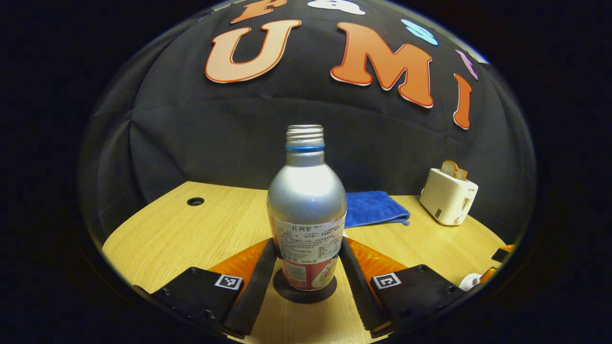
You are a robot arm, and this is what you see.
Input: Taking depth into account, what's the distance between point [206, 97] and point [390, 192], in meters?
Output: About 0.64 m.
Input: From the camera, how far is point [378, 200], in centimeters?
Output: It's roughly 36 cm from the lens.
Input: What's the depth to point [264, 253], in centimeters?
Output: Somewhere near 11 cm.
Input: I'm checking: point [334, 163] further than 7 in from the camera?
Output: Yes.
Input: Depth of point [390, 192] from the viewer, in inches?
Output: The camera is 18 in from point [390, 192].
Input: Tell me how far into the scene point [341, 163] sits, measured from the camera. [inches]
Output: Estimated at 16 in.
